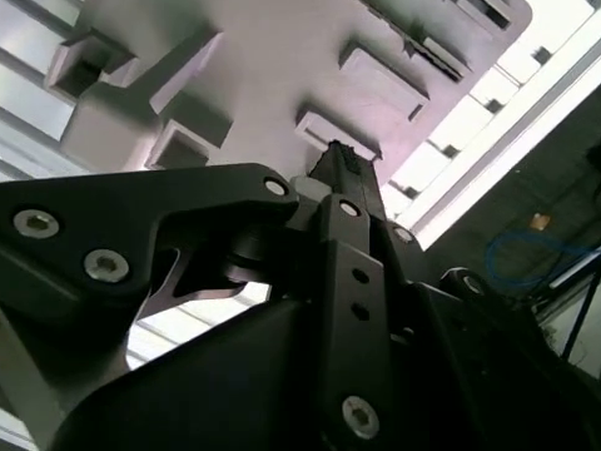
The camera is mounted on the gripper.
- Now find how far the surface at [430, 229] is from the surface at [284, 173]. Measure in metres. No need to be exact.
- 0.12 m
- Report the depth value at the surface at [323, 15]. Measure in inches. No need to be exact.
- It's roughly 11 in from the lens.
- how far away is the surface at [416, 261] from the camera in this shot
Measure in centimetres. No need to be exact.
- Around 12 cm.
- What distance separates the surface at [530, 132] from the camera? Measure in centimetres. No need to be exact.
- Approximately 32 cm.
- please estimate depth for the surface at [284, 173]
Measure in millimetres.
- The surface at [284, 173] sits about 339 mm away.
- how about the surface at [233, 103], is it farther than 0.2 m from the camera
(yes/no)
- yes
